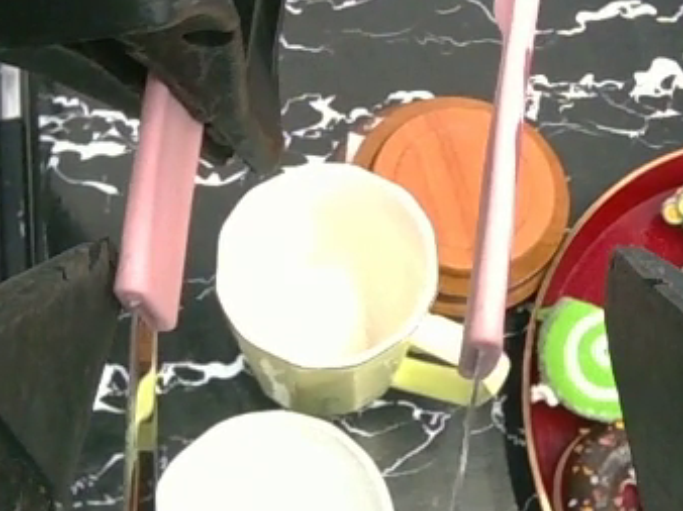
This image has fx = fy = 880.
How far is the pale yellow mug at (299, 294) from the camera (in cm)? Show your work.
Actual size: about 7.9 cm
Edges: (222, 305), (437, 276)
Size in pixels = sqrt((437 - 222)^2 + (305 - 276)^2) = 217 px
Distance from the camera = focal length * actual size / size in pixels = 880 * 7.9 / 217 = 32.0 cm
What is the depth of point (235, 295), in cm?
31.6
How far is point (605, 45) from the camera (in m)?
0.530
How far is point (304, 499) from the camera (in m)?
0.309
